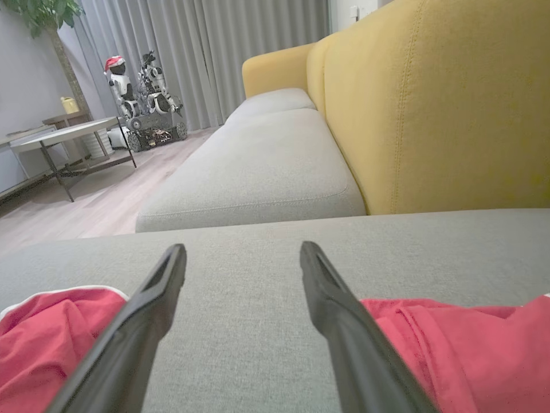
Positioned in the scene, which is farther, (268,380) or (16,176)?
(16,176)

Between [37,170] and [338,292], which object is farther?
[37,170]

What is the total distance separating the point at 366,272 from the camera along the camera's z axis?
310 mm

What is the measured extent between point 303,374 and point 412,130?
1.412 feet

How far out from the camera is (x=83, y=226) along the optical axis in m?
1.47

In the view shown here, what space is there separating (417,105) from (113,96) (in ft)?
13.14

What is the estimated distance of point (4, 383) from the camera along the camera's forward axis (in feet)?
0.60

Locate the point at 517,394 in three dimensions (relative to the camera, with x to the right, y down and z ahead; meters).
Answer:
(0.129, 0.099, 0.151)

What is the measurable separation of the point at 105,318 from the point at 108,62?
3917mm

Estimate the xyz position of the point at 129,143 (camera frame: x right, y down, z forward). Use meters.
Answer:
(-1.693, -0.746, 3.168)

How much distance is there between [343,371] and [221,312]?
229 millimetres

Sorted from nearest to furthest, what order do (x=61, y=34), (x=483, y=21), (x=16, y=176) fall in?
(x=483, y=21)
(x=16, y=176)
(x=61, y=34)

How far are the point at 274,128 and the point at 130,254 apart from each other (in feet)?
2.65

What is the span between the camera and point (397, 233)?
38.3 centimetres

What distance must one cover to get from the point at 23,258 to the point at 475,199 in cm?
83.4

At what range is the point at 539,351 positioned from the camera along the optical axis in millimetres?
166

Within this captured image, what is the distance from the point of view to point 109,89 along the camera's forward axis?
3.52 metres

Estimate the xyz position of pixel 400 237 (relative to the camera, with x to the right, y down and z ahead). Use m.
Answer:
(0.156, 0.040, 0.374)

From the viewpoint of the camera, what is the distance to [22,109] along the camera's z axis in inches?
94.58

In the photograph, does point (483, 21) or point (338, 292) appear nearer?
point (338, 292)

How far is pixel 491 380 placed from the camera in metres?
0.16

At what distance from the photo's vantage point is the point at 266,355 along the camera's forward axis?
230 millimetres

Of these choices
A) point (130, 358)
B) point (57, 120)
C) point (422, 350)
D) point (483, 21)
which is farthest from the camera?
point (57, 120)
